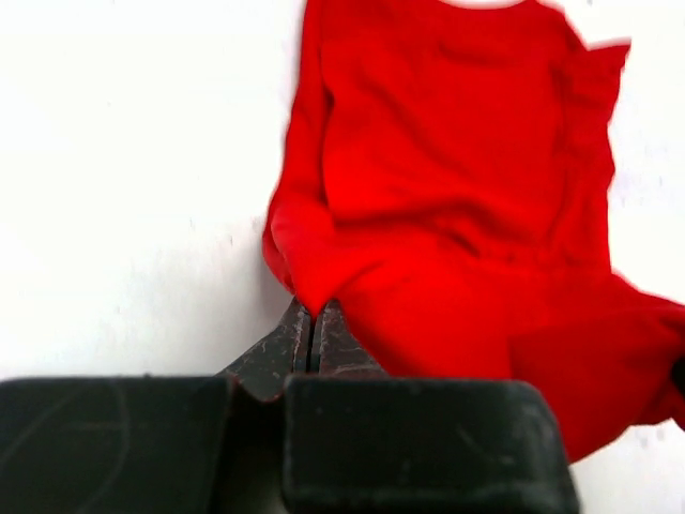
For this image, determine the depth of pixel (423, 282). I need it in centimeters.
Somewhere near 24.5cm.
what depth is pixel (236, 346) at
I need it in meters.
Depth: 0.260m.
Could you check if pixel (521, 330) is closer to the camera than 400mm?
Yes
